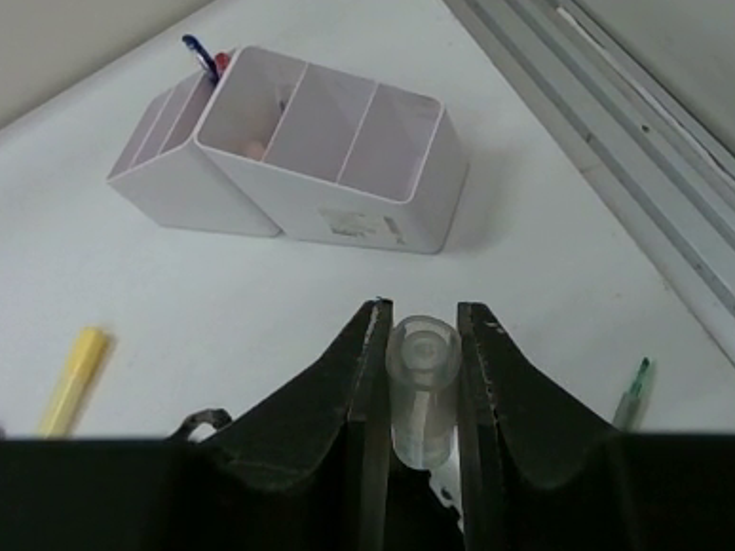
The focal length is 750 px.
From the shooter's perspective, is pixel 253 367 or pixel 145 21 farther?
pixel 145 21

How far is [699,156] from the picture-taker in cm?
53.4

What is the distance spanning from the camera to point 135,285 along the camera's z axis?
67.0 centimetres

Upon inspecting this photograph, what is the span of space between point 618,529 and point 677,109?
59.6cm

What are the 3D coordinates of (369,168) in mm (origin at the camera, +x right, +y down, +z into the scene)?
(2, -77, 530)

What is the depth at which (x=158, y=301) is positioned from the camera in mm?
651

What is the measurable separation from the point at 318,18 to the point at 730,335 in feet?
1.669

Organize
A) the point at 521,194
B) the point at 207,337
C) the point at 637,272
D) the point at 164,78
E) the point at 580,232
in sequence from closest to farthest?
the point at 637,272
the point at 580,232
the point at 521,194
the point at 207,337
the point at 164,78

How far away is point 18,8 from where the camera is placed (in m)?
0.782

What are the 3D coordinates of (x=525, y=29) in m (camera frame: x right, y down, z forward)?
(0.144, -0.225, 0.662)

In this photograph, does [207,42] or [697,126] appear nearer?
[697,126]

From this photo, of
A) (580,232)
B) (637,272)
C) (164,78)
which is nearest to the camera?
(637,272)

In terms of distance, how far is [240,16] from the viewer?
2.665ft

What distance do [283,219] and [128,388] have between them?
0.603 ft

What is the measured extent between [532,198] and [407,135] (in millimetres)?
105

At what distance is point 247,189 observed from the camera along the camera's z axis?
1.843 ft

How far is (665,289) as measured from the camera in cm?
47.7

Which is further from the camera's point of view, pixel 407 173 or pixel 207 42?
pixel 207 42

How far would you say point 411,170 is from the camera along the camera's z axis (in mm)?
561

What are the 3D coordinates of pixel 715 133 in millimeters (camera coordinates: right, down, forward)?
(276, -112, 568)

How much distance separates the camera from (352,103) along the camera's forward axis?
56.4 cm

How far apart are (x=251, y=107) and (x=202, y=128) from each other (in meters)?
0.052

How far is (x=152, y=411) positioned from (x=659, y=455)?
59.8cm
